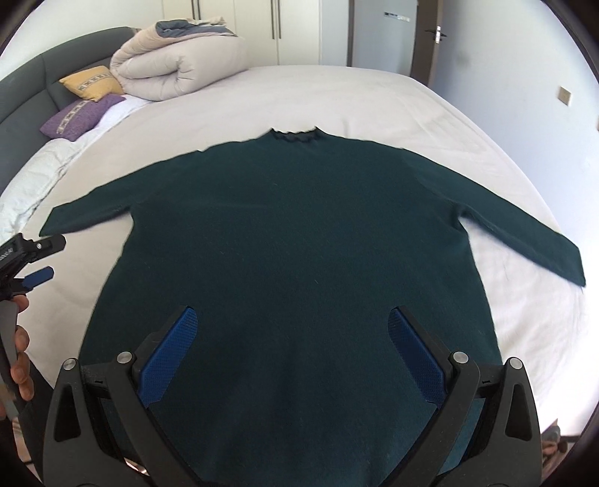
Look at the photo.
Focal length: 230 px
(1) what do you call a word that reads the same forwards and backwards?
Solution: It's called a palindrome.
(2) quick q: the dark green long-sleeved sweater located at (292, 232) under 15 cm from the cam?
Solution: no
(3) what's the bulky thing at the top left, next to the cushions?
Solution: It's a rolled-up duvet.
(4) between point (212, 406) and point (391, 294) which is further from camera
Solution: Measured from the camera, the farther of point (212, 406) and point (391, 294) is point (391, 294).
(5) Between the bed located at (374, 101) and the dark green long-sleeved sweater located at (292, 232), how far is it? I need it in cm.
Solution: In the real scene, the dark green long-sleeved sweater located at (292, 232) and the bed located at (374, 101) are separated by 72.5 cm, point to point.
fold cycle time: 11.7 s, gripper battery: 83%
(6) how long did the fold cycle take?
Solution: The fold cycle took 11.7 s.
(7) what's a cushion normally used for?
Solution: resting or leaning on comfortably
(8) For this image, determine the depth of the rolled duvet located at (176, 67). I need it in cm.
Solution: From the lens, the rolled duvet located at (176, 67) is about 80.5 cm away.
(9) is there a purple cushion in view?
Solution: yes, there is
